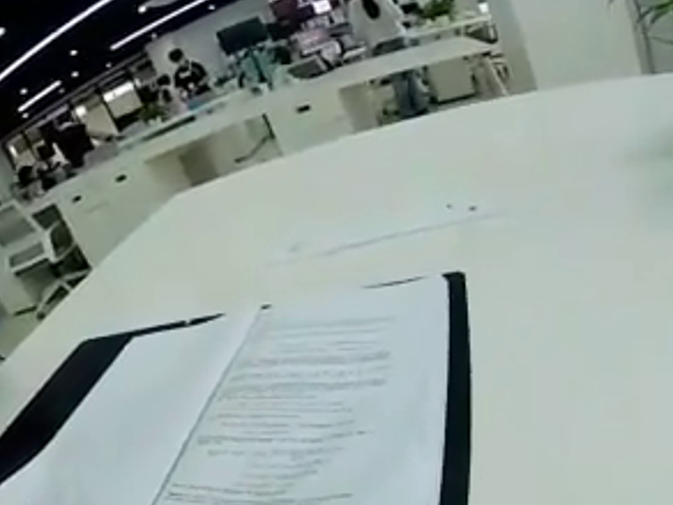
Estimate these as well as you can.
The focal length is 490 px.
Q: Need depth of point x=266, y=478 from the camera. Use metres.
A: 0.276 metres
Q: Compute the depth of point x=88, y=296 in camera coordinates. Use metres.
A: 0.761 metres
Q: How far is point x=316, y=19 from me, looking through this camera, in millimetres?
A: 4919 millimetres
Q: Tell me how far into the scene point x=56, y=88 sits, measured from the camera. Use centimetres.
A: 516.9 centimetres
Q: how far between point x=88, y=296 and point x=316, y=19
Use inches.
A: 193.8 inches
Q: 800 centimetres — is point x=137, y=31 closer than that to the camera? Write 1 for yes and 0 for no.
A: 1
